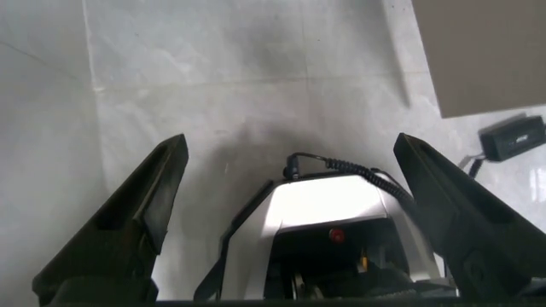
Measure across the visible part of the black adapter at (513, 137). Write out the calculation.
Actual span ≈ 10.4 cm
Edges: (508, 123), (519, 153)
Span in pixels = √((519 - 508)² + (153 - 123)²) = 32 px
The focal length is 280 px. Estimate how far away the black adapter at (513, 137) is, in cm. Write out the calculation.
Distance from the camera = focal length × actual span / span in pixels = 280 × 10.4 / 32 = 91.0 cm
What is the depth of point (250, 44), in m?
0.775
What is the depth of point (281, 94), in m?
0.797
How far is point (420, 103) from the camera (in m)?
0.868
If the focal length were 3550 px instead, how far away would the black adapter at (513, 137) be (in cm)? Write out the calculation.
Distance from the camera = focal length × actual span / span in pixels = 3550 × 10.4 / 32 = 1153.8 cm
